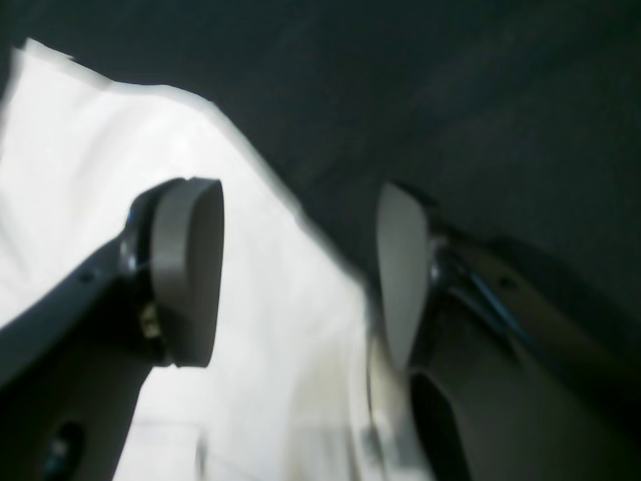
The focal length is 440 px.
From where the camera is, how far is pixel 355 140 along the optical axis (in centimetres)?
21.6

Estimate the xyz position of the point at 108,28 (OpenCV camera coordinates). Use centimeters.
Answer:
(-15.2, -15.1, 30.2)

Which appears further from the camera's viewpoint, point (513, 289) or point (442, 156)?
point (442, 156)

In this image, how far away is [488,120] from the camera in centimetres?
19.1

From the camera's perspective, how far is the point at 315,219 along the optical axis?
22.2cm

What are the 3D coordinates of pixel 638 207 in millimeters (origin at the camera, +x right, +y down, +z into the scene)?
(116, -12, 166)

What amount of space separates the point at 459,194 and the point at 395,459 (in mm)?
122

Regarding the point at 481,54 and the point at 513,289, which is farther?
the point at 481,54

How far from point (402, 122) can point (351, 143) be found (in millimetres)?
26

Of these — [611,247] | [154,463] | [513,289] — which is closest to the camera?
[513,289]

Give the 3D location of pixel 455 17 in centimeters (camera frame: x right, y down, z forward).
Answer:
(6.0, -10.1, 20.0)

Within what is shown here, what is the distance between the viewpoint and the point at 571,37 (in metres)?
0.180

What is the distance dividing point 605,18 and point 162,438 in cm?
30.6

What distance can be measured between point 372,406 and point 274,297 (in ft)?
0.238

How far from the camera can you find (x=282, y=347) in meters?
0.227

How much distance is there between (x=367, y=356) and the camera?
0.678 feet

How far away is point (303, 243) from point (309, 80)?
86 mm

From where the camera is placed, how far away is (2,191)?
35.1 centimetres

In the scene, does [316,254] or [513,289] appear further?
[316,254]

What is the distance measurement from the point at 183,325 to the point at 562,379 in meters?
0.066

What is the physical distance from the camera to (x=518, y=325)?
68 millimetres

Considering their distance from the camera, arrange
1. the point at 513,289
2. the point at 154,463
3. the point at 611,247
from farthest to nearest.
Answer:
the point at 154,463 → the point at 611,247 → the point at 513,289

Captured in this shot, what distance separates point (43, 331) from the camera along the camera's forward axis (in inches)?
2.48
